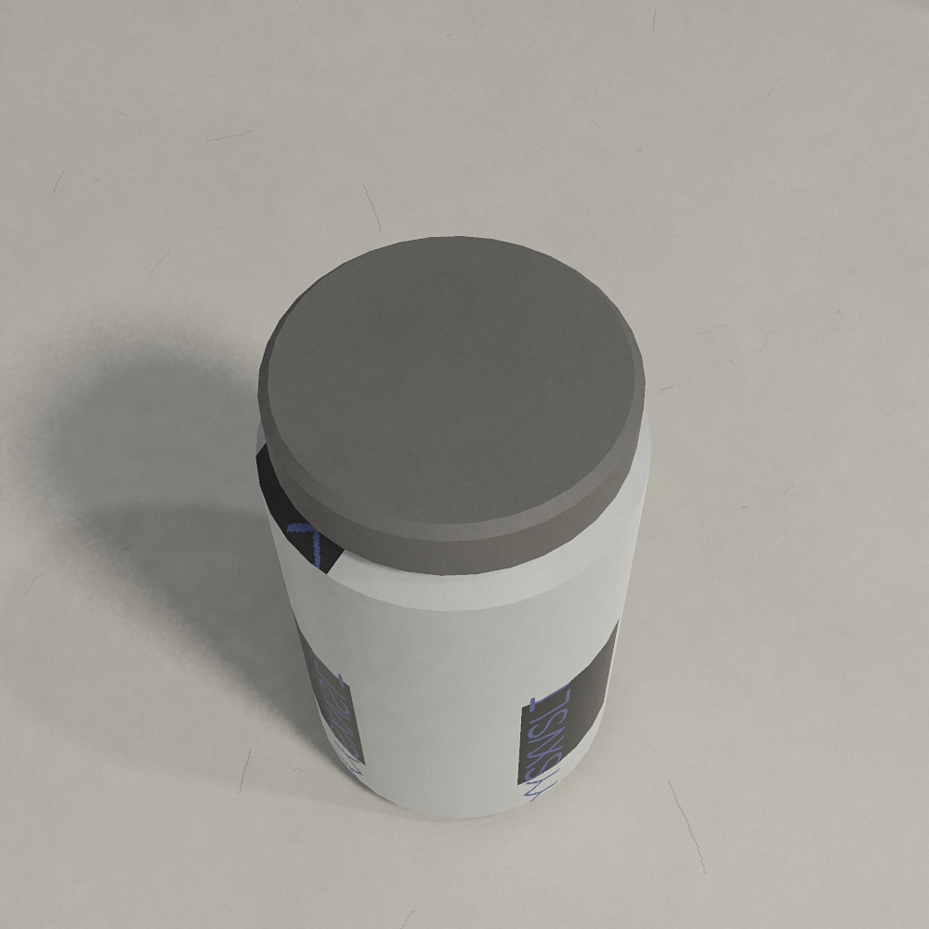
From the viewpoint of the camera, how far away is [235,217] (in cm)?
42.4

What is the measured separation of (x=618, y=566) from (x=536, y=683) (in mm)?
30

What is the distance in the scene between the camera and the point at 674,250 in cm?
41.3

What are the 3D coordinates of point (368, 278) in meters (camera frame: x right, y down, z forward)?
(-0.018, -0.034, 0.233)

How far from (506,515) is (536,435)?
1.7 centimetres

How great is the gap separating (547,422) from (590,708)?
96 mm

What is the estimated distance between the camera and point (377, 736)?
273 millimetres

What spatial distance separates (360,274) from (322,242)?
0.620 ft

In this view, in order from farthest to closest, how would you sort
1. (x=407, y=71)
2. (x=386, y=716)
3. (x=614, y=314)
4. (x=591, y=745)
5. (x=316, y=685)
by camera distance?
(x=407, y=71), (x=591, y=745), (x=316, y=685), (x=386, y=716), (x=614, y=314)

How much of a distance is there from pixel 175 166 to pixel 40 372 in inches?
3.71

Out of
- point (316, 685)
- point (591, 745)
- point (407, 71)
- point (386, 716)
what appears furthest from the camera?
point (407, 71)

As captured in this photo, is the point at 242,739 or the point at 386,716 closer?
the point at 386,716

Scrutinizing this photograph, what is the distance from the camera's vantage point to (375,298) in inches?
9.08

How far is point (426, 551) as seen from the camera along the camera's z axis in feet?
0.679

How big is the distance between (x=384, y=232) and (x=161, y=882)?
21.5 centimetres

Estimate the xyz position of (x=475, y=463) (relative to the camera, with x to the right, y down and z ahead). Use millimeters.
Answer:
(2, 0, 210)

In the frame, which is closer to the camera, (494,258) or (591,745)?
(494,258)

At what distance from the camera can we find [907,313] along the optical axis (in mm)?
397

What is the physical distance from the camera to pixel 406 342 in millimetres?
225

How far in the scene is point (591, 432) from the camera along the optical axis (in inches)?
8.39

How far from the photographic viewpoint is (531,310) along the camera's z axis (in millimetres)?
229

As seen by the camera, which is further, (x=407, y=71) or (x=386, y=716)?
(x=407, y=71)

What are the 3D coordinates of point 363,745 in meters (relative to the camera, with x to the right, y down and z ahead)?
(-0.022, 0.062, 0.283)
